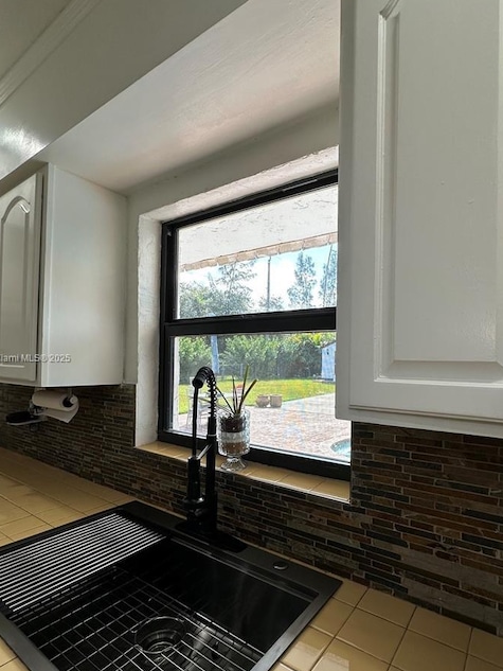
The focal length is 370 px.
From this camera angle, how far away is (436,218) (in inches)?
23.2

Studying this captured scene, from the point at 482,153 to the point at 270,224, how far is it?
0.91 meters

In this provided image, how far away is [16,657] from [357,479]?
2.57ft

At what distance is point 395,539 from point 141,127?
1.37 metres

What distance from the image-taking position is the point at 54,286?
1.45 metres

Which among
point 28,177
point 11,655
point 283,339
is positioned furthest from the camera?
point 28,177

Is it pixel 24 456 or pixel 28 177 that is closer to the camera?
pixel 28 177

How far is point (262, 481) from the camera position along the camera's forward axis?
1096 millimetres

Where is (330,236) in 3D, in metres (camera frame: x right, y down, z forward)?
(0.27, -0.32, 1.24)

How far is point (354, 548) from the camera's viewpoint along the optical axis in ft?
2.95

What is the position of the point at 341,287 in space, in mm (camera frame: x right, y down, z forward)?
(171, -87, 699)

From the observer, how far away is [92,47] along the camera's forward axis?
117 centimetres

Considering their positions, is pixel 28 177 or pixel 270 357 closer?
pixel 270 357

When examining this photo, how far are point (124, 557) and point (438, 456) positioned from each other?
0.90 m

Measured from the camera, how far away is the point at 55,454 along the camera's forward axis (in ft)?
6.15

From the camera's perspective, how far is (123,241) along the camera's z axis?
5.58 ft

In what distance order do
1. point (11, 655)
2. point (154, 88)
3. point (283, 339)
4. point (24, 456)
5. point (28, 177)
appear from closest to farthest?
point (11, 655)
point (154, 88)
point (283, 339)
point (28, 177)
point (24, 456)

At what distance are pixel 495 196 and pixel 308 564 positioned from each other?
951 millimetres

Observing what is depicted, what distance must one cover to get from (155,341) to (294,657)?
4.11ft

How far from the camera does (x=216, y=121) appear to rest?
3.89ft

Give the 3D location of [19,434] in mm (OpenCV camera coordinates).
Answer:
(-1288, 560, 2131)

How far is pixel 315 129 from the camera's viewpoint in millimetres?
1141

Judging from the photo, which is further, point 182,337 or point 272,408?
point 182,337
